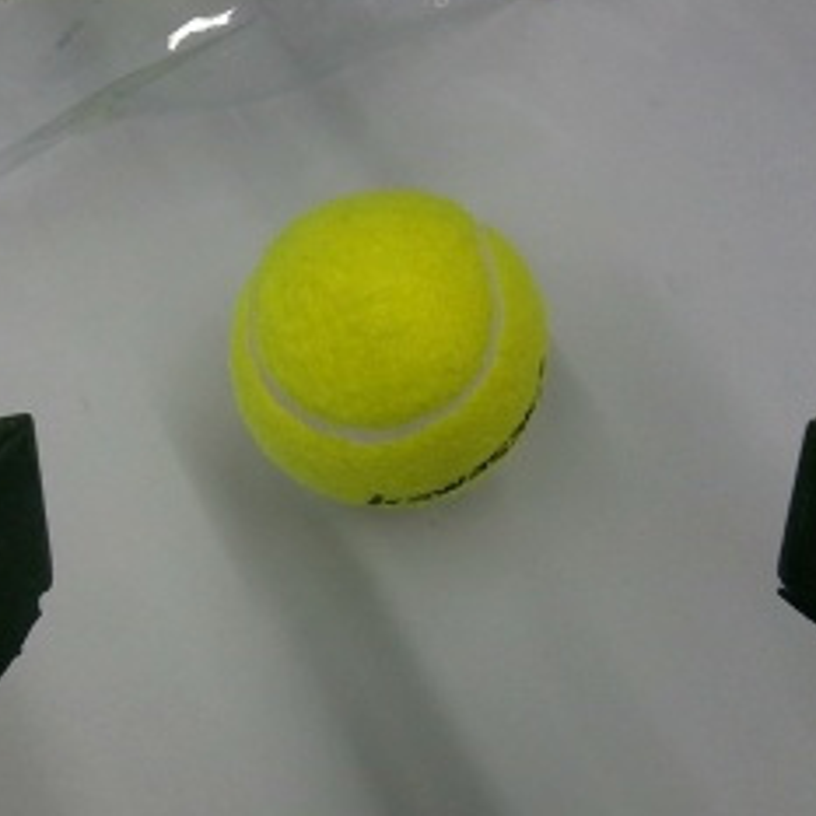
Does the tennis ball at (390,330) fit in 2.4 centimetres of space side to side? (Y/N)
N.
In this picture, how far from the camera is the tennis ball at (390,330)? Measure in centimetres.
Somewhere near 13.1 centimetres.
